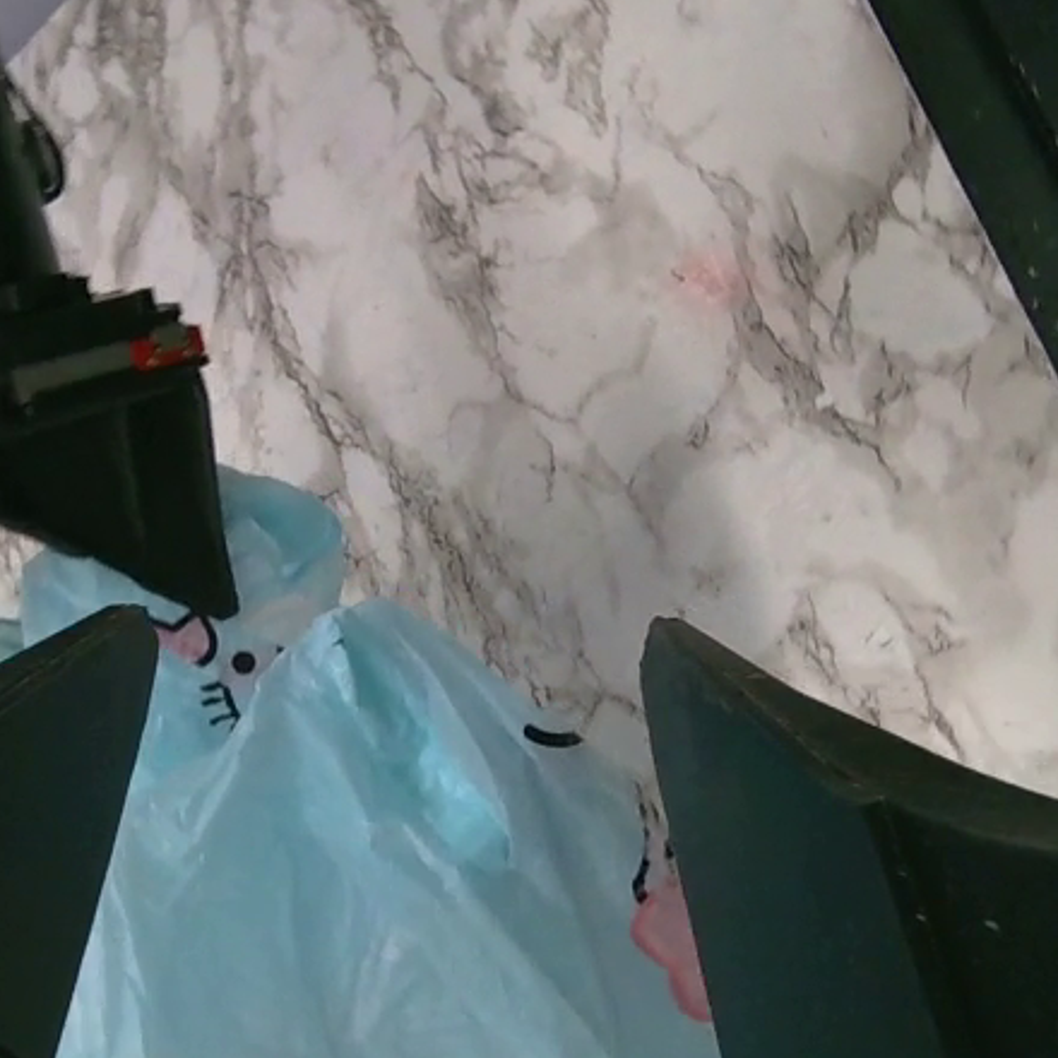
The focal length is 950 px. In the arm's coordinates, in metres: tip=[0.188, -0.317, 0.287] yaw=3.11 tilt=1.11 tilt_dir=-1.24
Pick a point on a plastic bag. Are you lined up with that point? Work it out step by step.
Plastic bag: at (277, 857)
Going straight down, the gripper lands at: (808, 642)
Gap right in the picture ≈ -0.067 m
Gap up in the picture ≈ -0.049 m
Picture right, in the arm's axes = (cos(yaw), sin(yaw)) = (cos(3.11), sin(3.11)) = (-1.000, 0.032)
Picture up, in the arm's axes = (-sin(yaw), cos(yaw)) = (-0.032, -1.000)
Move = gap right × picture right + gap up × picture up = -0.067 × (-1.000, 0.032) + (-0.049) × (-0.032, -1.000) = (0.069, 0.047) m
Target = tip + move = (0.188, -0.317) + (0.069, 0.047) = (0.257, -0.270) m
Length of the move = √(0.069² + 0.047²) = 0.083 m
Lined up (within 0.02 m)? 0.083 ≥ 0.02, so no
